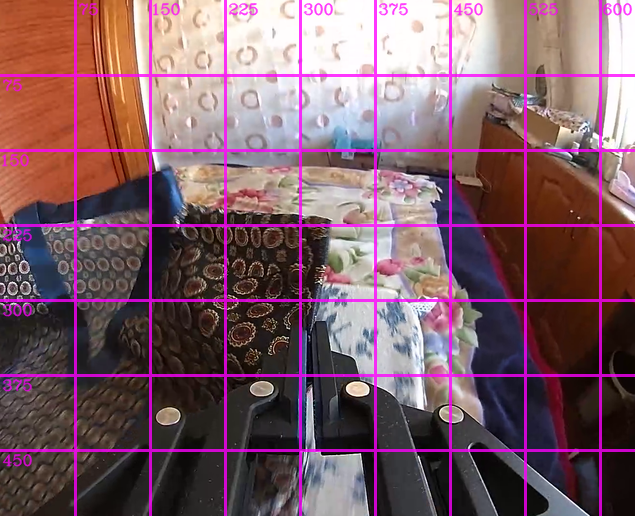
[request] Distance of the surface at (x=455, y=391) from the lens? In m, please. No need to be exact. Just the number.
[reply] 0.5
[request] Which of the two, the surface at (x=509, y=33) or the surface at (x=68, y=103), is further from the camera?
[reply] surface at (x=509, y=33)
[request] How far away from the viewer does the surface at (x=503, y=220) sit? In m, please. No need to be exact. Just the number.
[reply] 1.5
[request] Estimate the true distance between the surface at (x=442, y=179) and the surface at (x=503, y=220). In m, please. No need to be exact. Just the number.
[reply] 0.5
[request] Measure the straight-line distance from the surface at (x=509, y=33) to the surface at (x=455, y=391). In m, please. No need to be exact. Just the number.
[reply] 2.1
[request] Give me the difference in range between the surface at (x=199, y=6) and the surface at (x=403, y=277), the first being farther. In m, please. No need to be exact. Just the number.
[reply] 0.6
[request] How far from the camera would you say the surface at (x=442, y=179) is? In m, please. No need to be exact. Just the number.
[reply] 1.3
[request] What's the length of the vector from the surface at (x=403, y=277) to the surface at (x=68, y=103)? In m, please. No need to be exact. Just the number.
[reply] 1.3
